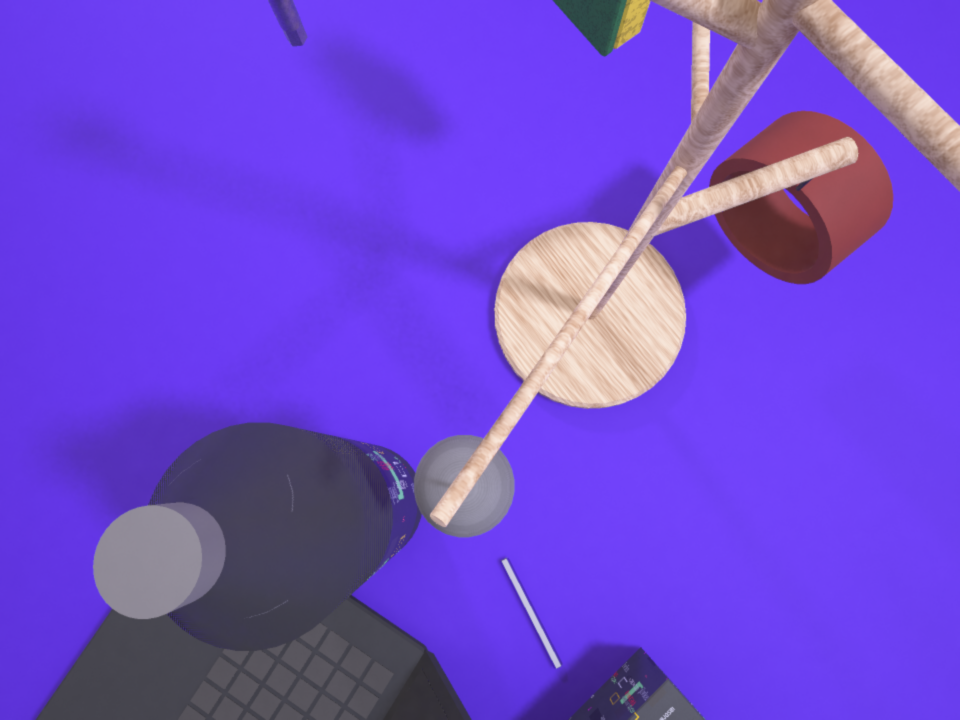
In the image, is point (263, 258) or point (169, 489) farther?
point (263, 258)

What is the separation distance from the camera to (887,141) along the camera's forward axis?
525 mm

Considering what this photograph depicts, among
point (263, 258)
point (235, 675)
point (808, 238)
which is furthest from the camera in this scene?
point (263, 258)

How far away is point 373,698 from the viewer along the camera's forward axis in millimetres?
445

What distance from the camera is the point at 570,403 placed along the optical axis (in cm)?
47.9

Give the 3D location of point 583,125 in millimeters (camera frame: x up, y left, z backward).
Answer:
(196, -86, -531)

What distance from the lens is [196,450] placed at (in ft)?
0.806

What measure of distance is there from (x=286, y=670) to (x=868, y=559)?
0.430 meters

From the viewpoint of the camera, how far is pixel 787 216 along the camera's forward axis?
0.433 meters

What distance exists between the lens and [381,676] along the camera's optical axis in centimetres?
44.8

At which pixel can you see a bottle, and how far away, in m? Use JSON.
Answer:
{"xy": [258, 534], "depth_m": 0.206}

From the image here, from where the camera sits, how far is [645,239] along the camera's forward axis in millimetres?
318

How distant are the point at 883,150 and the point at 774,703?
440 millimetres

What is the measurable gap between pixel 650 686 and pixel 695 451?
0.170 m

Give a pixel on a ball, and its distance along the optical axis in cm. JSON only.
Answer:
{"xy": [481, 498], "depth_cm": 23.3}

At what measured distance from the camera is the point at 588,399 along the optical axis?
478mm

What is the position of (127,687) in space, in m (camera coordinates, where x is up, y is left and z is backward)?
(-0.232, 0.249, -0.450)

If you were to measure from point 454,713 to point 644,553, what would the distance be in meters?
0.177

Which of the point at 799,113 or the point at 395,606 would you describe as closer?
the point at 799,113
